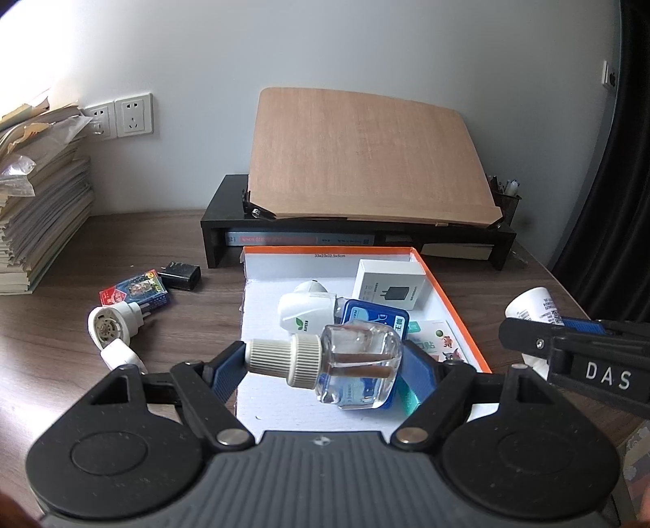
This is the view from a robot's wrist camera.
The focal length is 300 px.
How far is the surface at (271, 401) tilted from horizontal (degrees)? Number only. 1
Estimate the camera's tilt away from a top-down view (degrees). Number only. 56
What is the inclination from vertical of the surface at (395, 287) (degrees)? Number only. 3
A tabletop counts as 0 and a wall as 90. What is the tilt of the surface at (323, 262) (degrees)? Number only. 81
